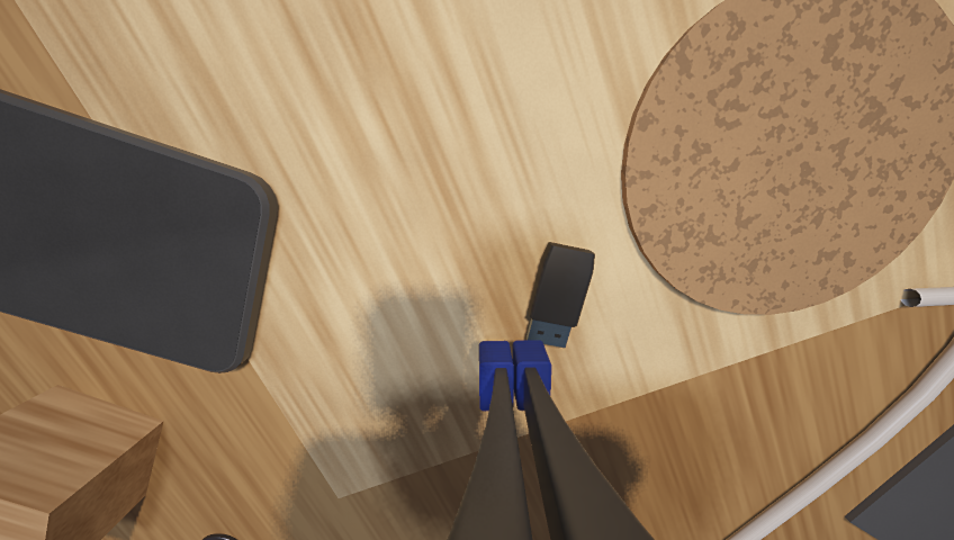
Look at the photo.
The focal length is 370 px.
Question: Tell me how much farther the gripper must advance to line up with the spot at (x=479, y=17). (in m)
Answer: 0.015m

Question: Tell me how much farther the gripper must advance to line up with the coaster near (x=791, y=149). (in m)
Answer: 0.012m

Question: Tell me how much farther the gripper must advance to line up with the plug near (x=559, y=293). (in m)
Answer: 0.009m

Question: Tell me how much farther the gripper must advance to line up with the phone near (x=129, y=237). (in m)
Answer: 0.009m

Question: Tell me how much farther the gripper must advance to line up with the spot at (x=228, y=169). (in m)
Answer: 0.010m

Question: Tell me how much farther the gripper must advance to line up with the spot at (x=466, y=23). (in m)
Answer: 0.015m

